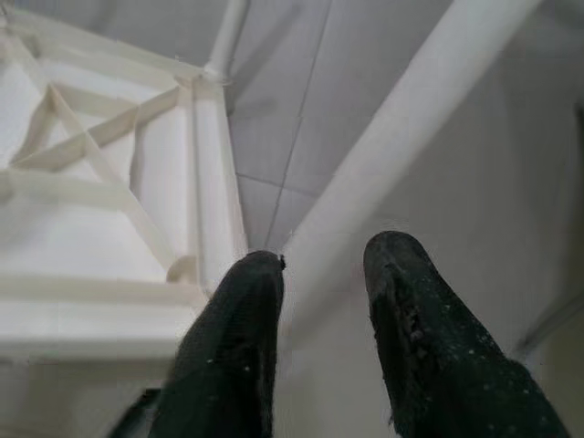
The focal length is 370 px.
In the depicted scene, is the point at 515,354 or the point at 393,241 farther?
the point at 515,354

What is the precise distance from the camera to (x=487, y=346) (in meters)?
0.060

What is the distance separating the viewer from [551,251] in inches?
34.22

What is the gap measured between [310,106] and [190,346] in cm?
74.5

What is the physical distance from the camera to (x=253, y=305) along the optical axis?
2.85 inches

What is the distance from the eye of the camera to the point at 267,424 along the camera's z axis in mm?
70

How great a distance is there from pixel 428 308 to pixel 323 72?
78.3 cm

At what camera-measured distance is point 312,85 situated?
772 mm

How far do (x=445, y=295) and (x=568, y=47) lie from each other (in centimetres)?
111.2

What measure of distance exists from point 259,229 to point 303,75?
1.103 ft

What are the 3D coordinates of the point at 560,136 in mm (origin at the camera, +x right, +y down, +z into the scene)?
(642, -187, 880)

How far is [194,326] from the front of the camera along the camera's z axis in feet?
0.233

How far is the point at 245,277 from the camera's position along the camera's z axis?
0.259ft

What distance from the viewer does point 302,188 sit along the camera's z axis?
74.5 cm

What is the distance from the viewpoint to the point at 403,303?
0.228 ft

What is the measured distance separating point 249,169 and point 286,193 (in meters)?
0.089

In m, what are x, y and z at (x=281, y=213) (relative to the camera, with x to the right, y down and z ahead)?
(-0.022, -0.001, 0.734)

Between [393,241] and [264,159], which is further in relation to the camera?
[264,159]

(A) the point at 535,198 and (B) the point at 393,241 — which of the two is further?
(A) the point at 535,198

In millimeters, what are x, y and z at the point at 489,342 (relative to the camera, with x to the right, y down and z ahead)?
(33, 21, 61)
